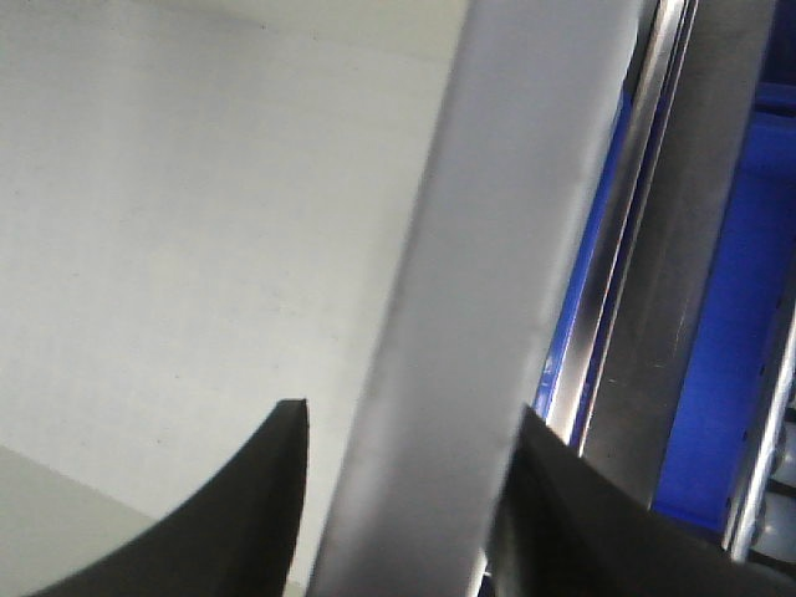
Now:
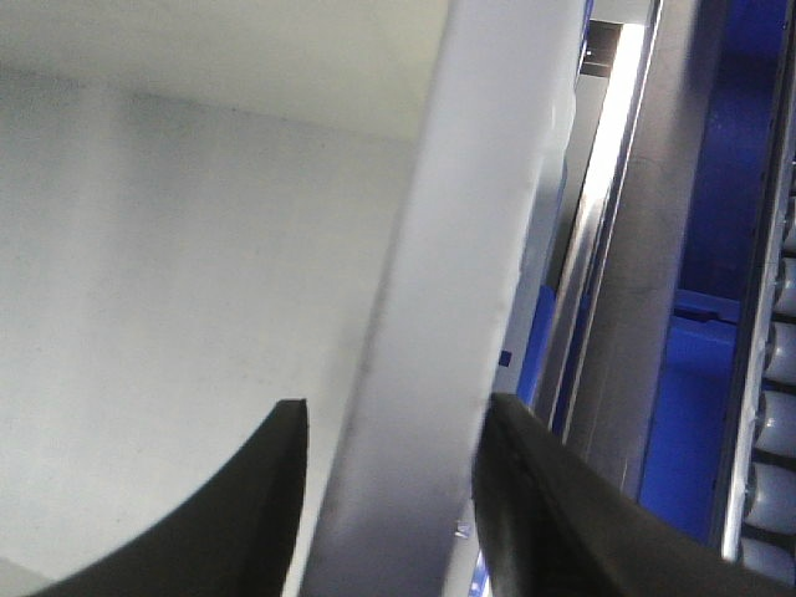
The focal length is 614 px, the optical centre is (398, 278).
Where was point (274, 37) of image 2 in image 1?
out of view
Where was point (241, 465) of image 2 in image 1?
on the gripper
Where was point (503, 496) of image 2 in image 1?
on the gripper
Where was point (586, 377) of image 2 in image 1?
[671, 135]
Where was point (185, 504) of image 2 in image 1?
on the gripper
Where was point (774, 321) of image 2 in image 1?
out of view
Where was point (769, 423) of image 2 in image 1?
out of view
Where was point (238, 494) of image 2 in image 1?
on the gripper
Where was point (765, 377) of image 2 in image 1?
out of view
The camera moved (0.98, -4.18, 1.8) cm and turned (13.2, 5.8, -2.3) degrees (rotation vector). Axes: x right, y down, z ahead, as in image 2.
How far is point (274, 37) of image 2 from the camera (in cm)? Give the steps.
Same point in image 1: out of view, so can't triangulate
Depth by eye ≈ 21.9 cm
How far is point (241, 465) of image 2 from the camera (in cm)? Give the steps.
Same point in image 1: it moves with the camera, so can't triangulate
Depth by eye ≈ 8.9 cm
